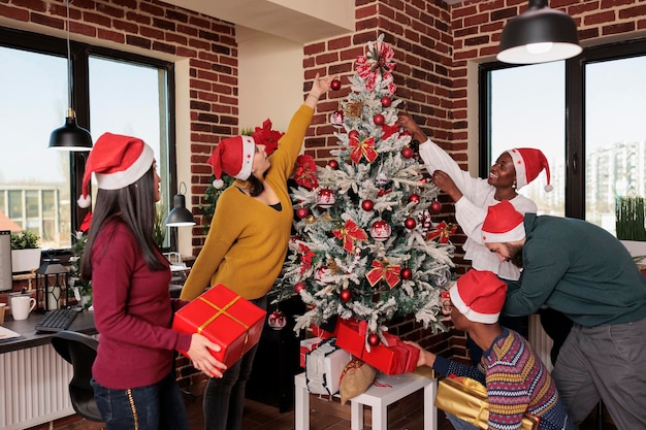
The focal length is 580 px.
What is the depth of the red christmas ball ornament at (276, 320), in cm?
306.2
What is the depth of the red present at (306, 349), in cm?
313.5
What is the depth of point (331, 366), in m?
2.898
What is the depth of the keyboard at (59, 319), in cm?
292.3
